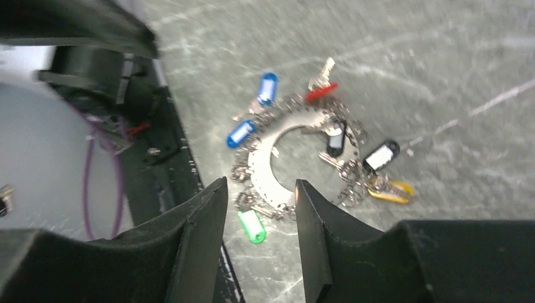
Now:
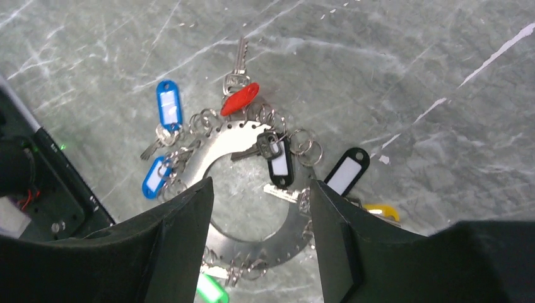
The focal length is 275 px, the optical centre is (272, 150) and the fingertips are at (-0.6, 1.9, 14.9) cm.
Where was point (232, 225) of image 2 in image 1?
[287, 178]
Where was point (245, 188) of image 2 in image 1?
[305, 153]
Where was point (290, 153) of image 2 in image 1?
[345, 134]
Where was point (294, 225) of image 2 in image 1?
[335, 185]
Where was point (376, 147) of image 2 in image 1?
[405, 143]
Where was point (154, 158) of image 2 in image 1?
[243, 120]
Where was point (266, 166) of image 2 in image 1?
[325, 140]
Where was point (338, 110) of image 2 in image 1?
[384, 114]
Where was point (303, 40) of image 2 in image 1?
[370, 68]
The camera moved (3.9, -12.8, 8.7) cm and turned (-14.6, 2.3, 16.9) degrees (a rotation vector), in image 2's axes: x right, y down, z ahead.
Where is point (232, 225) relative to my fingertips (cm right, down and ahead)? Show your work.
Match in image 1: (287, 178)
Lens distortion: small
Without the rotation = (287, 178) rotated by (14.6, -2.3, -16.9) degrees = (273, 105)
Disparity in y = 105 − 225 = -120 px
Pixels from centre = 105 − 150 = -45 px
Depth = (focal length × move down − pixels from centre × move ahead) / disparity = (275 × (-12.8) − (-45) × 8.7) / (-120) = (-3520 − (-391.5)) / (-120) = -3128.5 / (-120) = 26.1 cm
Right of the camera = (x − centre x) × depth / focal length = (232 − 272) × 26.1 / 275 = -3.8 cm
Down from the camera = (y − centre y) × depth / focal length = (225 − 150) × 26.1 / 275 = 7.1 cm
From the fingertips = (right, down, depth) − fingertips = (-3.8, 7.1, 26.1) − (-0.6, 1.9, 14.9) = (-3.2, 5.2, 11.2) cm
If I closed now, would that point be between the fingertips? no
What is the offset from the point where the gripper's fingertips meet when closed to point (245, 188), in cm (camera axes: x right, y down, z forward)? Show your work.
Match in image 1: (305, 153)
Lens distortion: small
Without the rotation = (305, 153) rotated by (14.6, -2.3, -16.9) degrees = (284, 74)
Disparity in y = 74 − 188 = -114 px
Pixels from centre = 74 − 150 = -76 px
Depth = (focal length × move down − pixels from centre × move ahead) / disparity = (275 × (-12.8) − (-76) × 8.7) / (-114) = (-3520 − (-661.2)) / (-114) = -2858.8 / (-114) = 25.1 cm
Right of the camera = (x − centre x) × depth / focal length = (245 − 272) × 25.1 / 275 = -2.5 cm
Down from the camera = (y − centre y) × depth / focal length = (188 − 150) × 25.1 / 275 = 3.5 cm
From the fingertips = (right, down, depth) − fingertips = (-2.5, 3.5, 25.1) − (-0.6, 1.9, 14.9) = (-1.9, 1.6, 10.2) cm
If I closed now, would that point be between the fingertips? no
